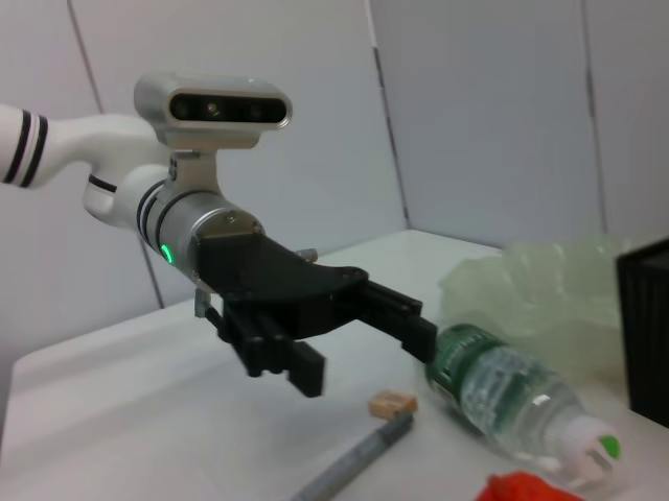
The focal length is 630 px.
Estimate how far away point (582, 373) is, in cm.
48.6
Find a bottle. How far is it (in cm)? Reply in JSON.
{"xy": [512, 387], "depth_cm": 38.7}
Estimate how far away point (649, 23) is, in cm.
54.6
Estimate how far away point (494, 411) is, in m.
0.390
